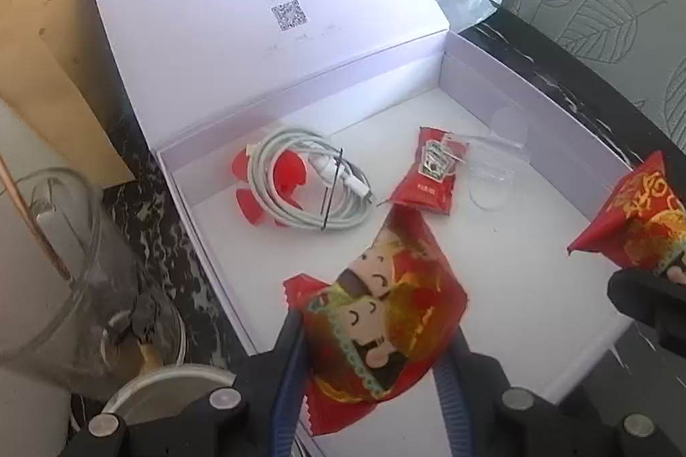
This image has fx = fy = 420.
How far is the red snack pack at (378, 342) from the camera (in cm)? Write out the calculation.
Real span ≈ 3.2 cm
Edges: (336, 280), (409, 387)
Apparent span = sqrt((409 - 336)^2 + (387 - 280)^2) = 130 px
Distance from the camera = focal length * real span / apparent span = 420 * 3.2 / 130 = 10.3 cm
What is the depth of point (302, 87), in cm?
24.6
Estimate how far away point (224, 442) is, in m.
0.067
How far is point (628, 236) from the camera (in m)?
0.110
